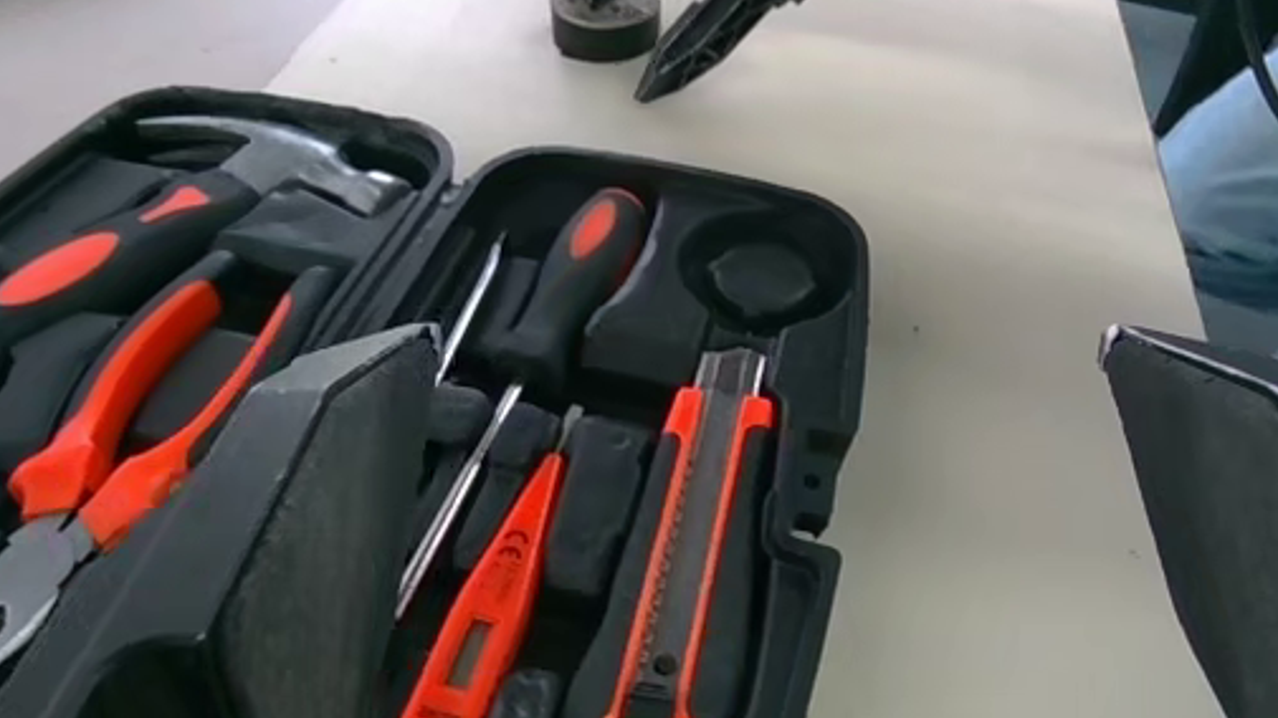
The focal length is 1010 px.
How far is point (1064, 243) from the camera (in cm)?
38.0
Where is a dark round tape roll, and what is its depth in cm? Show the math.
Pixel: (621, 29)
Opposite edges: (552, 22), (659, 22)
Apparent size = 659 − 552 = 107 px
Physical size ≈ 5.0 cm
Depth = focal length × physical size ÷ apparent size = 1010 × 5.0 ÷ 107 = 47.2 cm
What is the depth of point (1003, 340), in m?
0.341
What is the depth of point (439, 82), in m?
0.450
